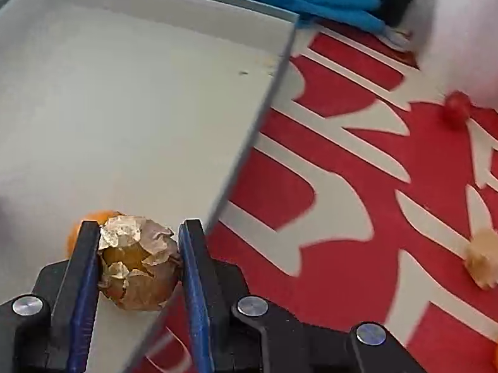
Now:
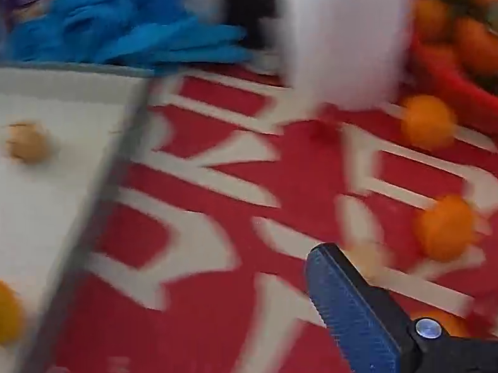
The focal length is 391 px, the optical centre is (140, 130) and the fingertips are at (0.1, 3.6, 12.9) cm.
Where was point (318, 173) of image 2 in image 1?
[446, 158]
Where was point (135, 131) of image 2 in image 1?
[279, 77]
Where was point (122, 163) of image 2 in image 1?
[266, 108]
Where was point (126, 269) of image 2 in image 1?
[260, 225]
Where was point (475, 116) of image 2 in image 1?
out of view
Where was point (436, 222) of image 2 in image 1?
out of view
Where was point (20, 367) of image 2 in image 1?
[144, 337]
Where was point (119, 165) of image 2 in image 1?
[265, 109]
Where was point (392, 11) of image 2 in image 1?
out of view
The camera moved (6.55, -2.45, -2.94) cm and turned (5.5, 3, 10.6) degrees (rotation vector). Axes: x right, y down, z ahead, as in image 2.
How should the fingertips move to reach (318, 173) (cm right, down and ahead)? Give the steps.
In image 1: (446, 158)
Lens distortion: too large to triangulate
Depth by eye ≈ 21.4 cm
Right of the camera ≈ 10.6 cm
Down from the camera ≈ 2.5 cm
From the fingertips = (right, down, depth) - fingertips = (10.6, 2.5, 21.4) - (0.1, 3.6, 12.9) = (10.5, -1.1, 8.5) cm
Between the fingers? no
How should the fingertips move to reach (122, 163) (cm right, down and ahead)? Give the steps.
In image 1: (266, 108)
Lens distortion: small
With the camera's turn undone = (266, 108) rotated by (-5.5, -3, -10.6) degrees = (241, 125)
Parallax in x = 241 - 122 = 119 px
Pixels from centre = 241 - 140 = 101 px
Depth = (focal length · move right - pixels from centre · move ahead) / parallax = (391 · 6.55 - 101 · (-2.94)) / 119 = (2561.05 - (-296.94)) / 119 = 2857.99 / 119 = 24.0 cm
Right of the camera = (x - centre x) · depth / focal length = (122 - 140) · 24.0 / 391 = -1.1 cm
Down from the camera = (y - centre y) · depth / focal length = (163 - 130) · 24.0 / 391 = 2.0 cm
From the fingertips = (right, down, depth) - fingertips = (-1.1, 2.0, 24.0) - (0.1, 3.6, 12.9) = (-1.2, -1.6, 11.1) cm
Between the fingers? no
